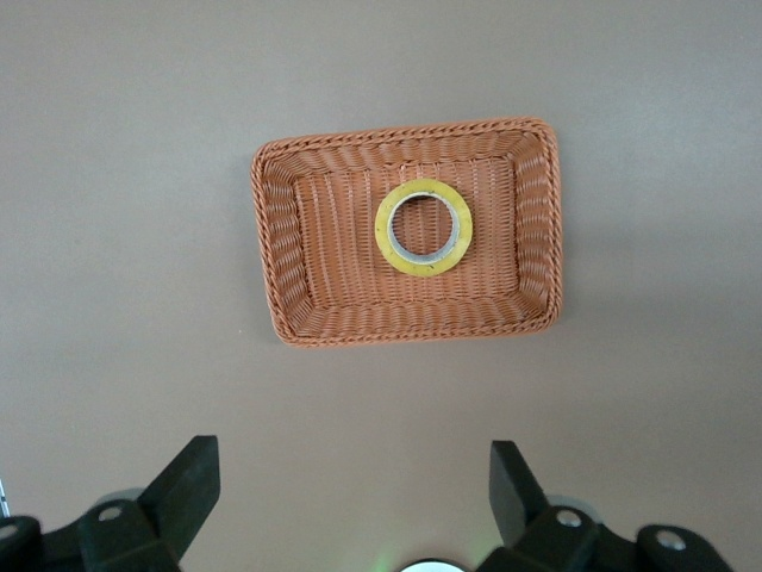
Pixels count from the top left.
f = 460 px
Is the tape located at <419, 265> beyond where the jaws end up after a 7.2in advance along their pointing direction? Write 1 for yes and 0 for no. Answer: 1
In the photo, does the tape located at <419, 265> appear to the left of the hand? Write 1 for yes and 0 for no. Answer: 0
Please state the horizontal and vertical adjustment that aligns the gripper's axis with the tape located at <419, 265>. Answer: 2.0in right, 2.3in up
